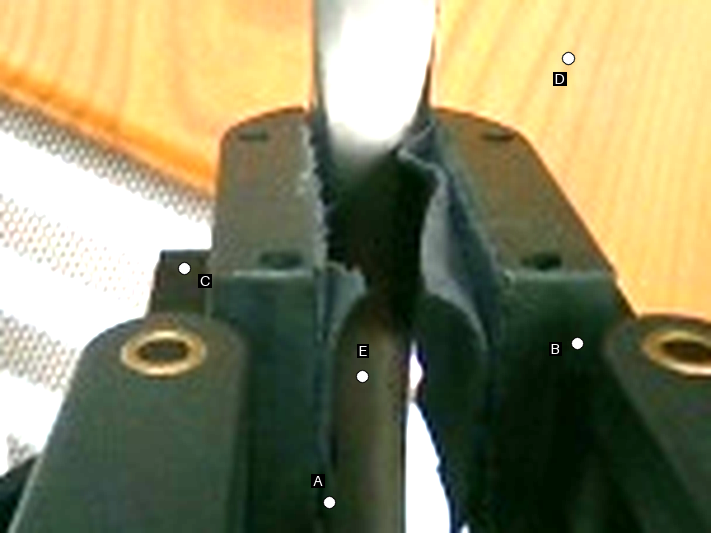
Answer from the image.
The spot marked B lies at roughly 0.084 meters from the camera.
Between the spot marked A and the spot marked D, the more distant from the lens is the spot marked D.
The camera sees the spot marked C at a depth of 0.099 meters.
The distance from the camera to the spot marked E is 0.100 meters.
